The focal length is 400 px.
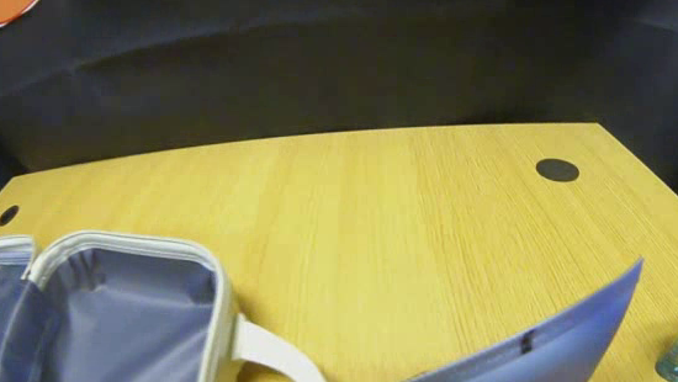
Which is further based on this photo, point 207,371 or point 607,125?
point 607,125

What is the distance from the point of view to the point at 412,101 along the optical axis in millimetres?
490

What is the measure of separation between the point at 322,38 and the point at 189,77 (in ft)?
0.61

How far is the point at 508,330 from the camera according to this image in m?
0.24

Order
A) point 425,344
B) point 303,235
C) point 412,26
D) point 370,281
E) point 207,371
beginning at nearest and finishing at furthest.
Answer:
point 207,371, point 425,344, point 370,281, point 303,235, point 412,26

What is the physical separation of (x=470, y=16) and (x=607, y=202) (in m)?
0.30

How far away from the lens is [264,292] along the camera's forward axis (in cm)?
31.1

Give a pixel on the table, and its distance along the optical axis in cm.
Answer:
(397, 217), 36.5 cm

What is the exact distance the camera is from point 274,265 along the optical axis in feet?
1.10

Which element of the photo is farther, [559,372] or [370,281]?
[370,281]

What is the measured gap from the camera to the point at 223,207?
16.57 inches

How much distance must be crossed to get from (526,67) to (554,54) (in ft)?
0.14

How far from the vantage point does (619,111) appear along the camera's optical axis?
17.80 inches

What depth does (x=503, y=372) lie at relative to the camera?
6.3cm

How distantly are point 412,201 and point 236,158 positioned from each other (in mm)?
251

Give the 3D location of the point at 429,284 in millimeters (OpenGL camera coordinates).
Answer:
(68, -82, -290)

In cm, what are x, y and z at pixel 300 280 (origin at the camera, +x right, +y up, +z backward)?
(-3.5, -8.1, -31.7)

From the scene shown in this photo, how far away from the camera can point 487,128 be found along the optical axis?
0.49 metres
